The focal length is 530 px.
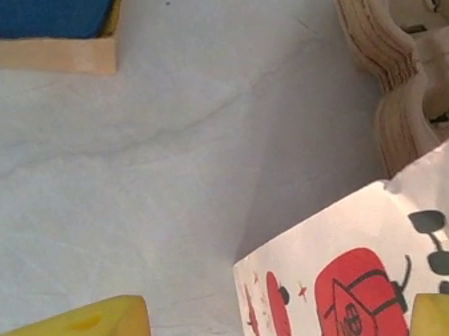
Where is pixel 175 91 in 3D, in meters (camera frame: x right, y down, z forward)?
(-0.033, -0.052, 0.354)

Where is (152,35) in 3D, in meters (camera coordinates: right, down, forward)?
(-0.049, -0.091, 0.358)

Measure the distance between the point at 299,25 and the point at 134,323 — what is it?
12.86 inches

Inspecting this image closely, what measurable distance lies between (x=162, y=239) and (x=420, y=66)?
7.46 inches

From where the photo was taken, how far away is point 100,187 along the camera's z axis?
33.5 centimetres

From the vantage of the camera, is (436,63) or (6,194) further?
(6,194)

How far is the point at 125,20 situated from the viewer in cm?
35.6

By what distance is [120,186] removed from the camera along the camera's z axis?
33.7cm

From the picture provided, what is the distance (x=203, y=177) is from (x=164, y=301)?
8.1cm

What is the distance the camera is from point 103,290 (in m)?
0.33

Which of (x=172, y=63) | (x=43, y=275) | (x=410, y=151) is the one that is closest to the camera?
(x=410, y=151)

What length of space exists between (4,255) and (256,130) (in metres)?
0.17

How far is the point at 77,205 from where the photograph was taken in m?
0.33

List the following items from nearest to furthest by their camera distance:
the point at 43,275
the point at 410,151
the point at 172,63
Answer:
the point at 410,151
the point at 43,275
the point at 172,63

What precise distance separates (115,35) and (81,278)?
14.4cm

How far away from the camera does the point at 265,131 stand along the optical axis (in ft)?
1.18

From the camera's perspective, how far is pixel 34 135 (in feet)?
1.09

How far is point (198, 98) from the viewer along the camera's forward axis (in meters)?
0.36

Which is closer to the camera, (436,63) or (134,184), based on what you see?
(436,63)

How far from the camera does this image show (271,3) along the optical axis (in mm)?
378

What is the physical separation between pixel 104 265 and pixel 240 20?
189 millimetres

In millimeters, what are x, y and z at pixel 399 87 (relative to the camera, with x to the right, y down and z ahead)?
(104, -48, 301)

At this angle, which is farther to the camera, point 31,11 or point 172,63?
point 172,63
